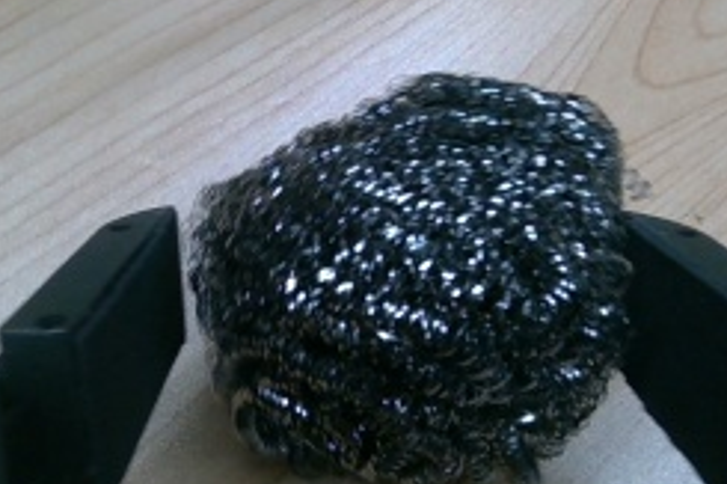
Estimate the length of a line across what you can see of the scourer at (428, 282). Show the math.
Real size ~ 5.1 cm
Edge pixels: (191, 269), (620, 294)
Apparent size = sqrt((620 - 191)**2 + (294 - 269)**2) = 430 px
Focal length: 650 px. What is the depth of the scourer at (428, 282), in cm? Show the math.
Distance = focal length * real size / apparent size = 650 * 5.1 / 430 = 7.7 cm
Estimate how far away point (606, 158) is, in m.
0.076
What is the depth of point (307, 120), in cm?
13.8
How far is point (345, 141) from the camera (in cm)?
7.6
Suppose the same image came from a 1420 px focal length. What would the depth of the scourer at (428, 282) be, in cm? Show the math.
Distance = focal length * real size / apparent size = 1420 * 5.1 / 430 = 16.8 cm
